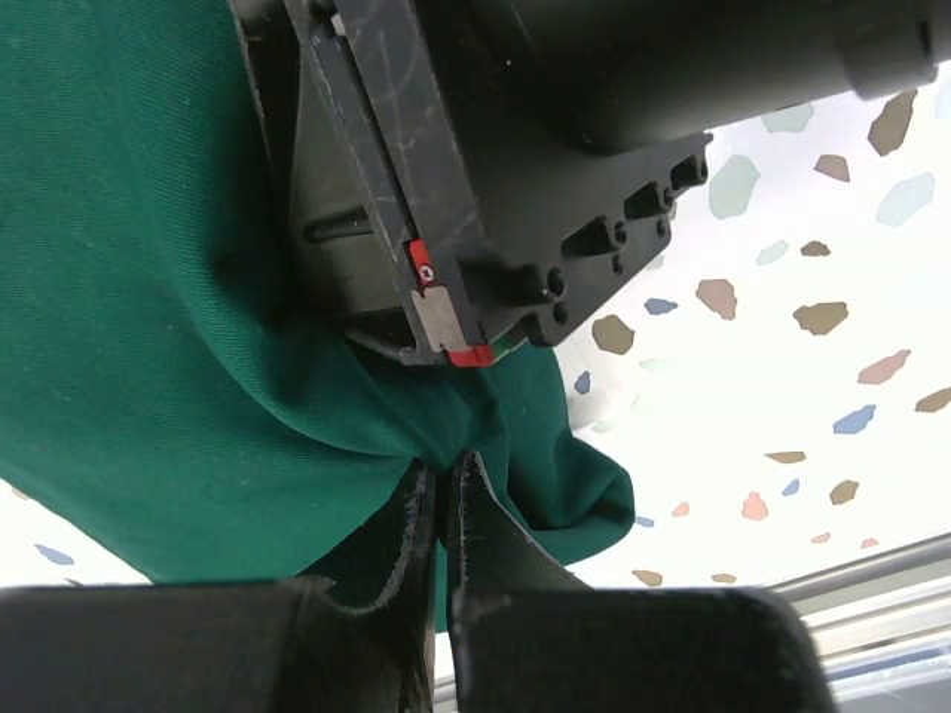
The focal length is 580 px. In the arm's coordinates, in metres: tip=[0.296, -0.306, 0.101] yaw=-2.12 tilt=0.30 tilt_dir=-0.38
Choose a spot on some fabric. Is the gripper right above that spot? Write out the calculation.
Fabric: pixel (196, 422)
Going straight down, the gripper lands at: (455, 442)
Error right in the picture: about -0.062 m
Error up in the picture: about 0.011 m
Picture right, in the arm's axes = (cos(yaw), sin(yaw)) = (cos(-2.12), sin(-2.12)) = (-0.522, -0.853)
Picture up, in the arm's axes = (-sin(yaw), cos(yaw)) = (0.853, -0.522)
Move = error right * picture right + error up * picture up = -0.062 * (-0.522, -0.853) + 0.011 * (0.853, -0.522) = (0.042, 0.047) m
Goal = tip + move = (0.296, -0.306) + (0.042, 0.047) = (0.338, -0.259) m
Distance to move = sqrt(0.042^2 + 0.047^2) = 0.063 m
Lined up (within 0.02 m)? 0.063 >= 0.02, so no
